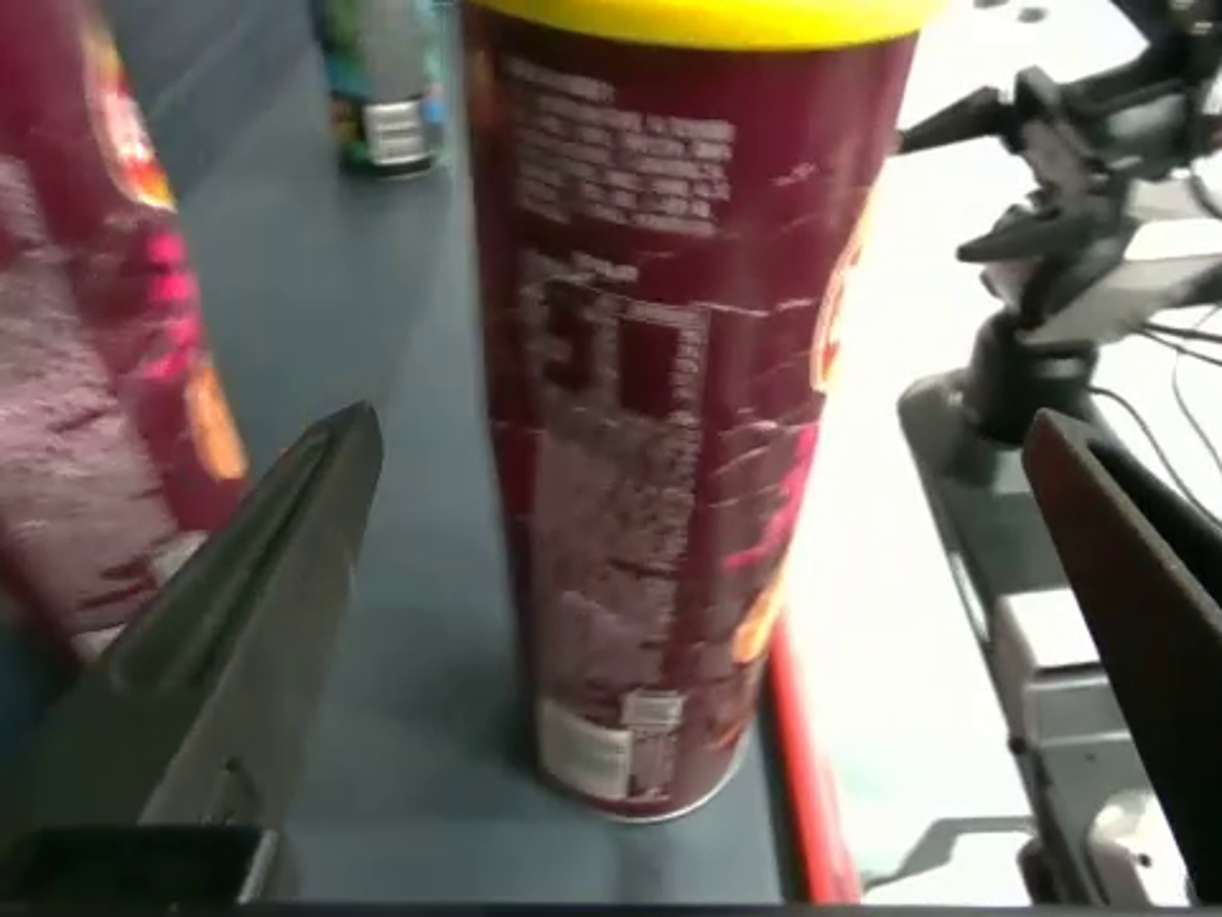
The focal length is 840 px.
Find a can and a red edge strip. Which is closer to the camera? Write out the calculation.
Can: pixel (378, 42), depth ≈ 45.7 cm
Red edge strip: pixel (813, 803), depth ≈ 24.1 cm
Compare the depths: 24.1 < 45.7
Closer to the camera: red edge strip
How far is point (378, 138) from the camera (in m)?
0.498
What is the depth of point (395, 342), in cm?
39.2
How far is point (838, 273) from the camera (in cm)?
12.5
